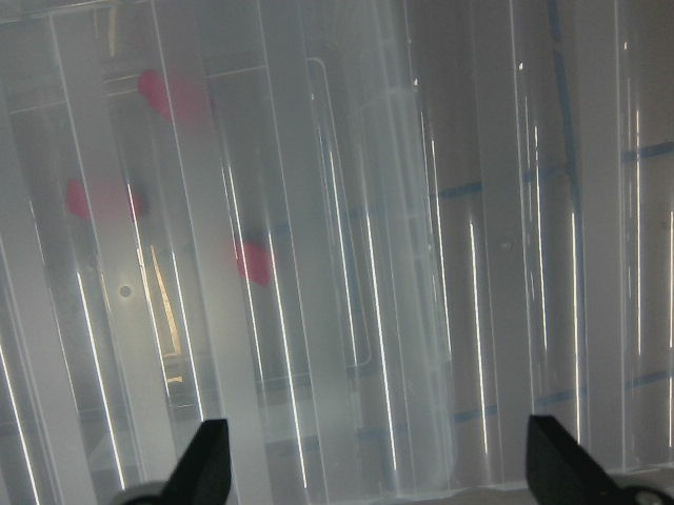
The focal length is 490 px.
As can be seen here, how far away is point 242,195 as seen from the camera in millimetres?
475

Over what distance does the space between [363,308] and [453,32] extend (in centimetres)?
28.2

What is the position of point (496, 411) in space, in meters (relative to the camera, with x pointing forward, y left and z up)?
(0.528, -0.166, -0.177)

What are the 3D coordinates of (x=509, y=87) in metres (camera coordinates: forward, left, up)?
(0.471, -0.160, 0.157)

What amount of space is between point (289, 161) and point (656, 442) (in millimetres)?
508

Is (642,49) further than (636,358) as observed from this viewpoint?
No

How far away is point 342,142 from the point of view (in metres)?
0.470

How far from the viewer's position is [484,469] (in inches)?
21.26

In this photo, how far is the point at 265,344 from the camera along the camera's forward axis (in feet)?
1.647

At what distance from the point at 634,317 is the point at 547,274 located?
10.9 cm

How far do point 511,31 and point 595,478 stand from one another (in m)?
0.449

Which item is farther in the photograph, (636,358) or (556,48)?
(636,358)

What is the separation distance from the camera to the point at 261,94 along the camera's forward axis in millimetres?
459

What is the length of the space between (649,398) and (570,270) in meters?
0.175

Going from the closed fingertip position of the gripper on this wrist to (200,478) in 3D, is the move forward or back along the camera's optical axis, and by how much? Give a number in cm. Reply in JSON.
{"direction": "back", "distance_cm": 4.4}

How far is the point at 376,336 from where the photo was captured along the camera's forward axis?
504 mm

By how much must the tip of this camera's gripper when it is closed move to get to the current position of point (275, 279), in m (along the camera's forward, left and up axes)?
(0.331, 0.079, 0.030)

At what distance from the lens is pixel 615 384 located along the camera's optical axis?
526 mm

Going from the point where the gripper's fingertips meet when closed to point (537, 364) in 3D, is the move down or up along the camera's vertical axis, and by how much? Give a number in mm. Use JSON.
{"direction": "down", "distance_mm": 63}

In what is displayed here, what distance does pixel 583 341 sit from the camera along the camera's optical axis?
517 millimetres

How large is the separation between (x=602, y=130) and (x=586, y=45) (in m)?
0.083

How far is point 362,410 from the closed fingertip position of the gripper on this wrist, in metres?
0.374

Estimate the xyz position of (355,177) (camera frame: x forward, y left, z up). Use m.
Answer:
(0.478, -0.012, 0.071)

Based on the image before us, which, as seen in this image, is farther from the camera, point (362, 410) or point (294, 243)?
point (362, 410)

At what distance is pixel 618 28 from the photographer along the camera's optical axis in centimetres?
46.4
